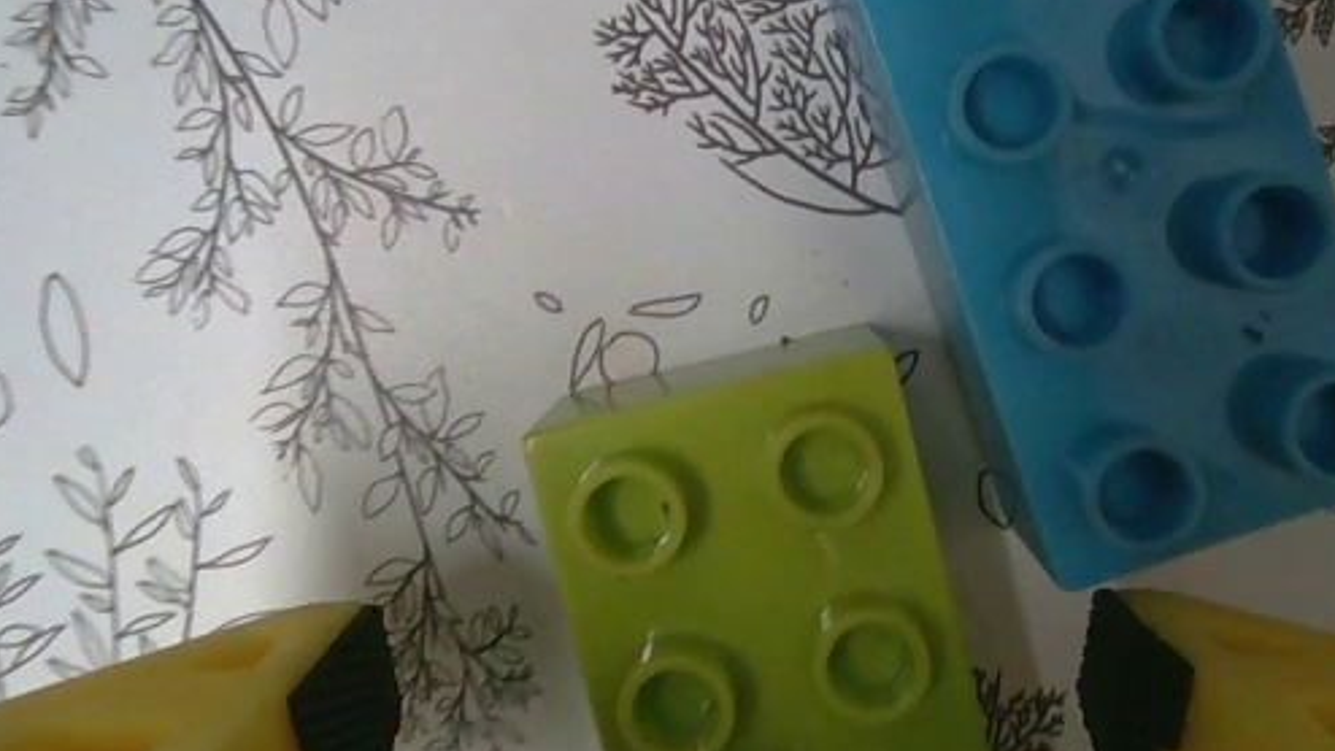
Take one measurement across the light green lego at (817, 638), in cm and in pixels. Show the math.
Real span ≈ 3.1 cm
Edges: (588, 692), (954, 607)
Span in the image = √((954 - 588)² + (692 - 607)²) = 376 px
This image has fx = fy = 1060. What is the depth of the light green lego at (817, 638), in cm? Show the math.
Depth = focal length · real span / span in the image = 1060 · 3.1 / 376 = 8.7 cm
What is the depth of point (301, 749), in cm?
7.5
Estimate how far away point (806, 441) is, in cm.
8.7
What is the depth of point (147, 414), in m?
0.107
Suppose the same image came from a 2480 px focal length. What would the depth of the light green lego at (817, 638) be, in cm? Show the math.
Depth = focal length · real span / span in the image = 2480 · 3.1 / 376 = 20.4 cm
